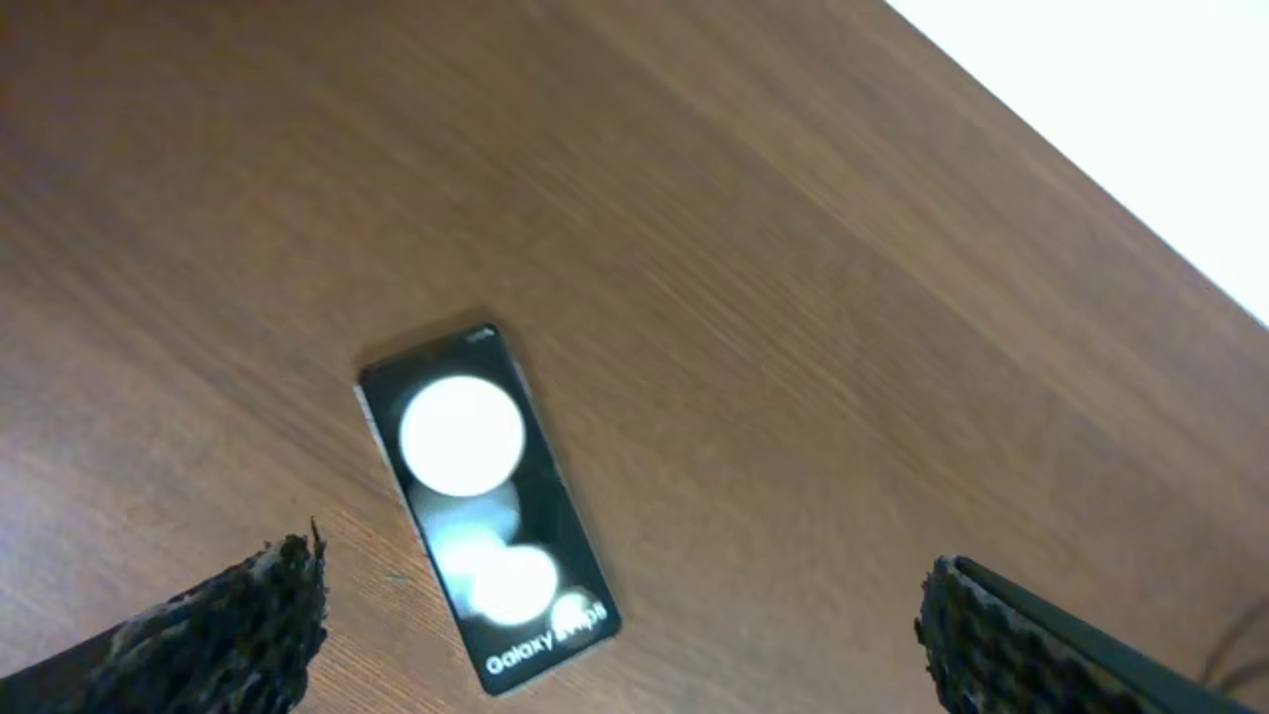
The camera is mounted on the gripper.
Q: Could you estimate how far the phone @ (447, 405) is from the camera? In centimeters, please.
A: 30.5 cm
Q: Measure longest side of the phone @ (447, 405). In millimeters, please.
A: 163 mm
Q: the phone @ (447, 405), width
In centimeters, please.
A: 6.9 cm
